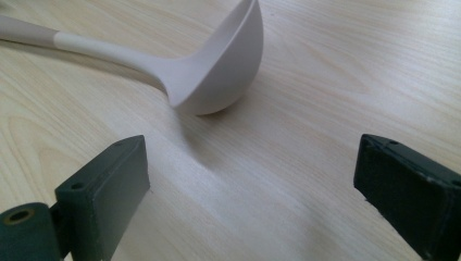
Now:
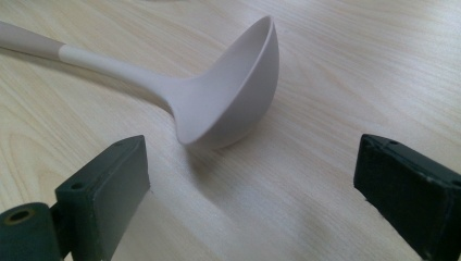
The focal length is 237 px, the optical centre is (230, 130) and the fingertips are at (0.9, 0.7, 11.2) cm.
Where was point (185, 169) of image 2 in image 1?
[178, 139]
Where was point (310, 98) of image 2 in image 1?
[296, 73]
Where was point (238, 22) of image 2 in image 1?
[225, 7]
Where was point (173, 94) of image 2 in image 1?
[164, 72]
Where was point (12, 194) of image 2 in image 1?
[13, 169]
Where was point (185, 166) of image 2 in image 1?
[178, 137]
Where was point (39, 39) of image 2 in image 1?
[34, 28]
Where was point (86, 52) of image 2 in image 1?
[80, 38]
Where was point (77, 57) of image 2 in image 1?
[72, 42]
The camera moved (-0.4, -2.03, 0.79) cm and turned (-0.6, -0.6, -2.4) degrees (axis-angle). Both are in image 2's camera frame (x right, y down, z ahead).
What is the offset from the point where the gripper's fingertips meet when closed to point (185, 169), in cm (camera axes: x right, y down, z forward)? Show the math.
Match in image 1: (178, 139)
Lens distortion: small
Without the rotation = (178, 139) rotated by (0.6, 0.6, 2.4) degrees = (180, 134)
Shift in y = 134 − 169 = -35 px
Pixels from centre = 134 − 130 = 4 px
Depth = (focal length × move down − pixels from centre × move ahead) ÷ shift = (237 × (-2.03) − 4 × 0.79) ÷ (-35) = (-481.11 − 3.16) ÷ (-35) = -484.27 ÷ (-35) = 13.8 cm
Right of the camera = (x − centre x) × depth ÷ focal length = (185 − 230) × 13.8 ÷ 237 = -2.6 cm
Down from the camera = (y − centre y) × depth ÷ focal length = (169 − 130) × 13.8 ÷ 237 = 2.3 cm
Offset = (right, down, depth) − fingertips = (-2.6, 2.3, 13.8) − (0.9, 0.7, 11.2) = (-3.5, 1.6, 2.6) cm
Between the fingers? no
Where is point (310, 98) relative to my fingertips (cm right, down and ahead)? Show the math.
Match in image 1: (296, 73)
Lens distortion: small
Without the rotation = (296, 73) rotated by (0.6, 0.6, 2.4) degrees = (301, 73)
Shift in y = 73 − 98 = -25 px
Pixels from centre = 73 − 130 = -57 px
Depth = (focal length × move down − pixels from centre × move ahead) ÷ shift = (237 × (-2.03) − (-57) × 0.79) ÷ (-25) = (-481.11 − (-45.03)) ÷ (-25) = -436.08 ÷ (-25) = 17.4 cm
Right of the camera = (x − centre x) × depth ÷ focal length = (310 − 230) × 17.4 ÷ 237 = 5.9 cm
Down from the camera = (y − centre y) × depth ÷ focal length = (98 − 130) × 17.4 ÷ 237 = -2.3 cm
Offset = (right, down, depth) − fingertips = (5.9, -2.3, 17.4) − (0.9, 0.7, 11.2) = (5.0, -3.0, 6.2) cm
Between the fingers? no
